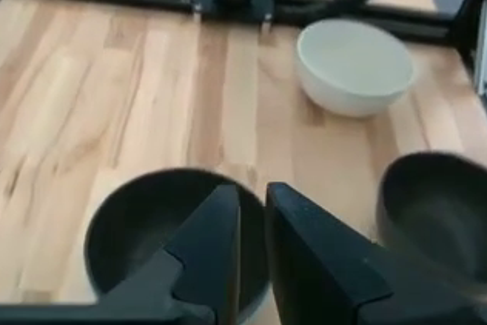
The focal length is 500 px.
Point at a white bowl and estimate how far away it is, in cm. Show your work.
Pixel: (355, 60)
Opposite edges: (298, 67), (413, 67)
Size in pixels = 413 − 298 = 115 px
Real size ≈ 14.9 cm
Depth = focal length × real size / size in pixels = 500 × 14.9 / 115 = 64.8 cm
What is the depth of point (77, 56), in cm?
68.8
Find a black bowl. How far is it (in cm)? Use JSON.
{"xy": [453, 216], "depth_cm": 51.8}
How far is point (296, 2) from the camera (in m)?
0.81
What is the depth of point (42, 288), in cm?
44.5
